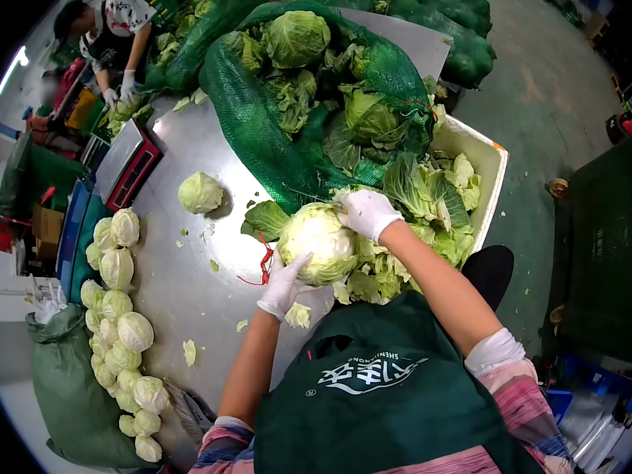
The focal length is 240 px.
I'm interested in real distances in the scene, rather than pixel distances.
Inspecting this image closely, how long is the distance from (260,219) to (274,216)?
0.134ft

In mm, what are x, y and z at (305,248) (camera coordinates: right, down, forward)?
(-18, 20, 435)

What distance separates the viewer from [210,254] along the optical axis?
2.080 feet

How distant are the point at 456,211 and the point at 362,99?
43.5 cm

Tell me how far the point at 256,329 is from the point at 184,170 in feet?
1.967

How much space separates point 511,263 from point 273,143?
2.126 feet

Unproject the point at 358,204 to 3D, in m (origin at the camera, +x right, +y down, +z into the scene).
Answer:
(0.068, -0.052, 0.384)

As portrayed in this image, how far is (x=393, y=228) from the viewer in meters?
0.349

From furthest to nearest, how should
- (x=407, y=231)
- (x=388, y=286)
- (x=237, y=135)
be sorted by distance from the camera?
1. (x=388, y=286)
2. (x=237, y=135)
3. (x=407, y=231)

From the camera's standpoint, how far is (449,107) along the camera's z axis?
3.790 ft

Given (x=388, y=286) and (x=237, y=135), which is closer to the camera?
(x=237, y=135)

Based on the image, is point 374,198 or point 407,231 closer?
point 407,231

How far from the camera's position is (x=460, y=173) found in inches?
29.53

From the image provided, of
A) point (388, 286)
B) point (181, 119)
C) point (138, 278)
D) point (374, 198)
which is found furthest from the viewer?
point (181, 119)

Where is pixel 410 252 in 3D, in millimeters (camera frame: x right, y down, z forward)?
(132, 22, 323)

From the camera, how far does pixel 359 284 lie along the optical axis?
0.612 metres

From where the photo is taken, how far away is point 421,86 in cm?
42.9

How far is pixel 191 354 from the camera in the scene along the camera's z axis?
0.595 metres

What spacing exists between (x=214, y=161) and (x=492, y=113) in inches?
95.35

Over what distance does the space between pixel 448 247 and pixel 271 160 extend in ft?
1.597

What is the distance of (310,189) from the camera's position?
552mm

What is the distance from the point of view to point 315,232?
0.430 meters

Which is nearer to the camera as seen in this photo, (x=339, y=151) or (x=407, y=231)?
(x=407, y=231)
